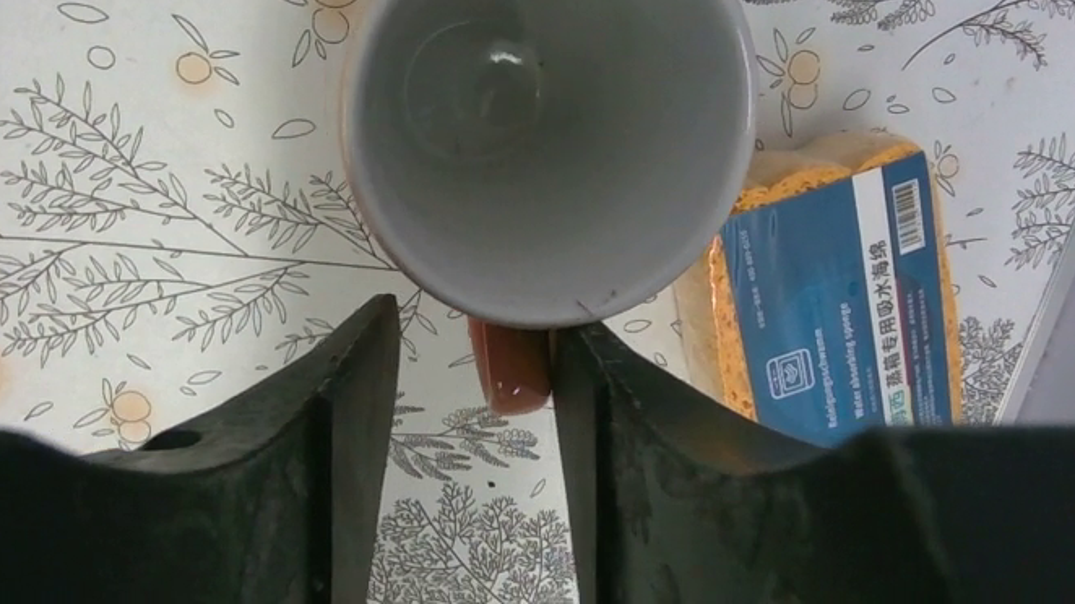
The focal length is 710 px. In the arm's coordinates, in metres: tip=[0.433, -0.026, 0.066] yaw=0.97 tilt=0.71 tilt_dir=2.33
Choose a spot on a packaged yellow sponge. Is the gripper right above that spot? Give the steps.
Packaged yellow sponge: at (837, 280)
Spot straight below the gripper: (472, 308)
Gap right in the image ≈ 0.104 m
Gap up in the image ≈ -0.005 m, ignoring height (the point only appears above the landing spot because of the viewpoint)
Image right, in the arm's axes = (cos(yaw), sin(yaw)) = (cos(0.97), sin(0.97)) = (0.565, 0.825)
Image up, in the arm's axes = (-sin(yaw), cos(yaw)) = (-0.825, 0.565)
Move = gap right · image right + gap up · image up = 0.104 · (0.565, 0.825) + (-0.005) · (-0.825, 0.565) = (0.063, 0.083) m
New position = tip + move = (0.433, -0.026) + (0.063, 0.083) = (0.496, 0.057) m
Distance to move = √(0.063² + 0.083²) = 0.104 m
Lined up (within 0.02 m)? 0.104 ≥ 0.02, so no
